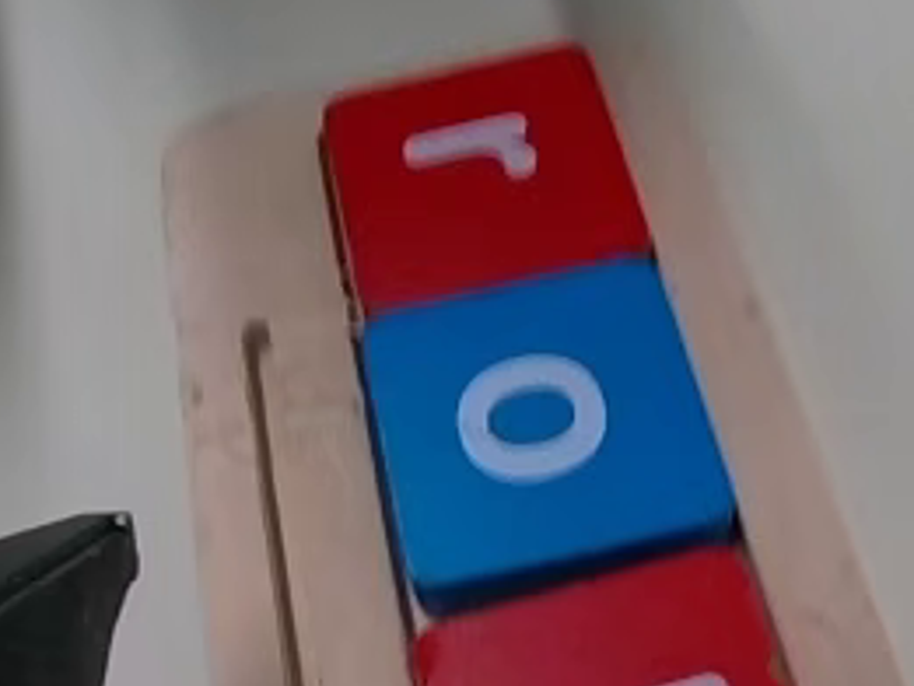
1. Is the blue tile seen at column 541, row 425 small enough across to fit a 1cm opening?
No.
